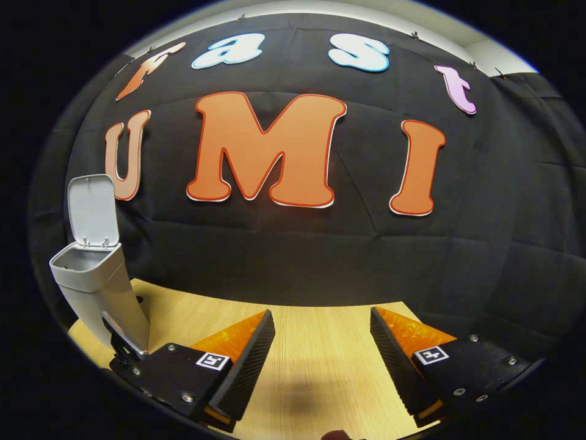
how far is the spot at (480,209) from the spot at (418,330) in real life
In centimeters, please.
It comes to 75.1 cm.
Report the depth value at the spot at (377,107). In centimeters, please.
39.9 cm, roughly.
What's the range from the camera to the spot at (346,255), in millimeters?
About 533 mm from the camera.
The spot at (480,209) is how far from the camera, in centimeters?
48.3 cm or so.
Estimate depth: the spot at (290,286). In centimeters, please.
57.4 cm.
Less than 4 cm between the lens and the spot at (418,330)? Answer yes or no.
No.
